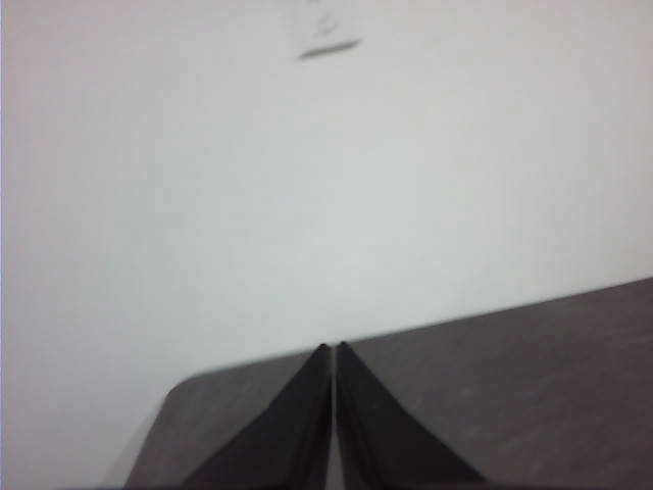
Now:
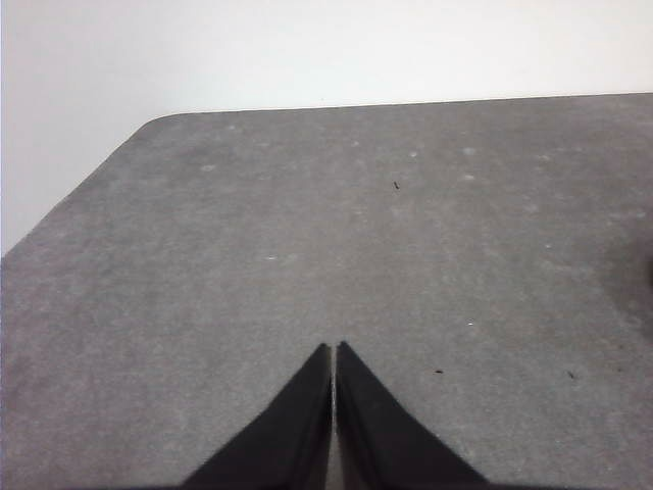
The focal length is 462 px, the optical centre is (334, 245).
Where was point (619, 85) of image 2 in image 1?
[570, 290]
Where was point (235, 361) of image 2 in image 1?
out of view
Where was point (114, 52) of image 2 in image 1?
[130, 346]
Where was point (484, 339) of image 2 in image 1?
out of view
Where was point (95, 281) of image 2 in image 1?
out of view
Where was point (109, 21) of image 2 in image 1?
[125, 323]
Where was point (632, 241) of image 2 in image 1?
out of view
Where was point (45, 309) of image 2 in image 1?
out of view
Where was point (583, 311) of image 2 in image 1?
out of view
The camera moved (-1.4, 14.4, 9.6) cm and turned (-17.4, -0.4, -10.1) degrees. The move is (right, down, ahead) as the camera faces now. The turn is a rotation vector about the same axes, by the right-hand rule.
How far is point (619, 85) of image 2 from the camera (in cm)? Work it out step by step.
Same point in image 1: (570, 290)
Lens distortion: small
Corrected for the turn = (570, 290) rotated by (17.4, 0.4, 10.1) degrees = (576, 191)
Parallax in y = 191 - 85 = 106 px
Pixels from centre = 191 - 245 = -54 px
Depth = (focal length · move down - pixels from centre · move ahead) / parallax = (462 · 14.4 - (-54) · 9.6) / 106 = (6652.8 - (-518.4)) / 106 = 7171.2 / 106 = 67.7 cm
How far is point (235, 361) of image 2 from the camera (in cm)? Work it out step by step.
Same point in image 1: out of view, so can't triangulate
Depth by eye ≈ 27.7 cm
